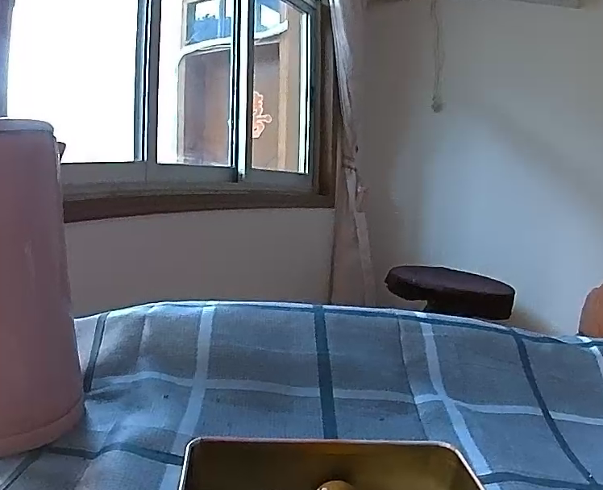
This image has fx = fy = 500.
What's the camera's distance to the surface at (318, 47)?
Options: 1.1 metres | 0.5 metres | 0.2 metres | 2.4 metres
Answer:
2.4 metres
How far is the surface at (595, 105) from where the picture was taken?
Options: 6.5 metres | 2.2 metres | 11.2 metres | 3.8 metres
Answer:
2.2 metres
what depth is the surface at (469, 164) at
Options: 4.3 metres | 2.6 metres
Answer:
2.6 metres
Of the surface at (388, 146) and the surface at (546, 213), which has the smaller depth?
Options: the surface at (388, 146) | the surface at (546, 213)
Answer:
the surface at (546, 213)
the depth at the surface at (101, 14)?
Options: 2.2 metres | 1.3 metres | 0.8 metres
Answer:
1.3 metres
